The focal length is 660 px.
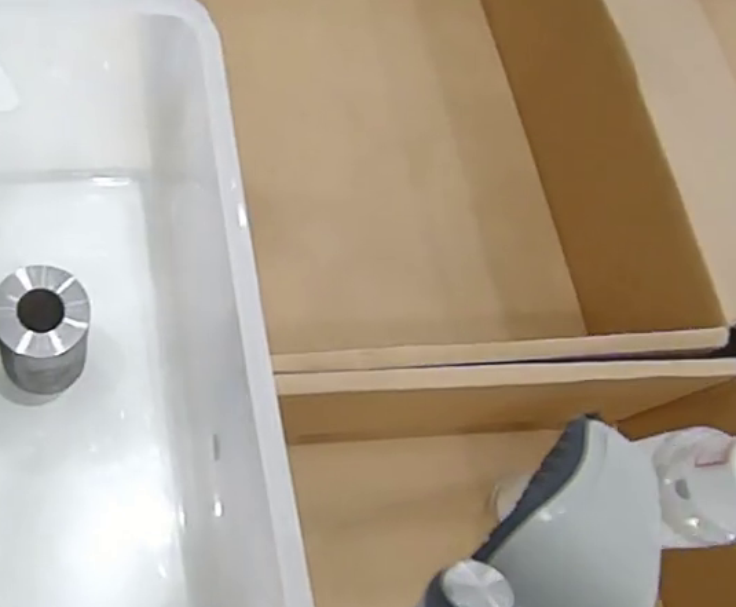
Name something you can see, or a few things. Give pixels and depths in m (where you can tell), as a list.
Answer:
- clear plastic bin (235, 220)
- silver bushing (39, 331): 0.240 m

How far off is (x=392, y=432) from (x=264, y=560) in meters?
0.122

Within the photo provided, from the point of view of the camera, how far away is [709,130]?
418mm

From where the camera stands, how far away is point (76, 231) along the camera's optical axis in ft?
0.973

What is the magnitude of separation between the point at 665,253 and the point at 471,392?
132mm

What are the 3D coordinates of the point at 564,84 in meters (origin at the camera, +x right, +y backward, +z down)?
(0.097, -0.401, -0.112)

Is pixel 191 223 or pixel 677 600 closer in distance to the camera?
pixel 191 223

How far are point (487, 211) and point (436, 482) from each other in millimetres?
152

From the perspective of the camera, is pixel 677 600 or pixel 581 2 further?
pixel 581 2

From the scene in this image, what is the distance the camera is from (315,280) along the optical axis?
0.333m

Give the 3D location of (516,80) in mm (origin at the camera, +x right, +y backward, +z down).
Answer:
(79, -430, -124)

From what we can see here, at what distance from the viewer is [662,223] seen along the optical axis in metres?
0.352

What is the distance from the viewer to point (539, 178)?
1.354 feet

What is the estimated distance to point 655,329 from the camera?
35.1 centimetres

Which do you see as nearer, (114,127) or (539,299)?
(114,127)

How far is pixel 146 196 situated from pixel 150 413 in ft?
0.359

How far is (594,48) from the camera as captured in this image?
1.268 feet

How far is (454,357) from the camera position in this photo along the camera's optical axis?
0.877 ft
